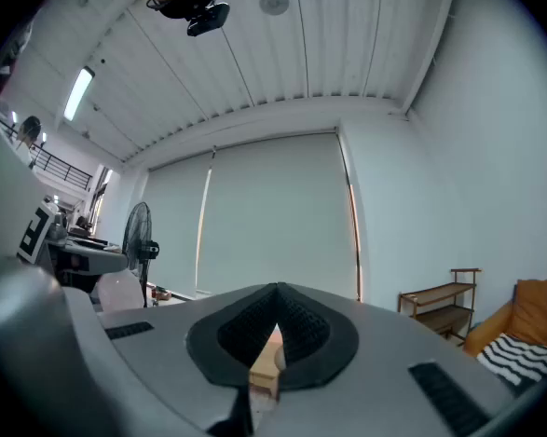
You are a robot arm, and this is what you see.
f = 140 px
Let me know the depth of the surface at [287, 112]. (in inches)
57.8 inches.
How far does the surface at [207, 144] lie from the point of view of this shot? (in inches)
75.9 inches.
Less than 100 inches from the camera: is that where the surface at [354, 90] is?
Yes.
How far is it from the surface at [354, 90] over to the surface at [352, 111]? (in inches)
12.5 inches.
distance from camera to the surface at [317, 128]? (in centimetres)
160.7 centimetres.
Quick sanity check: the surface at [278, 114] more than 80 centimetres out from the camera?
Yes.
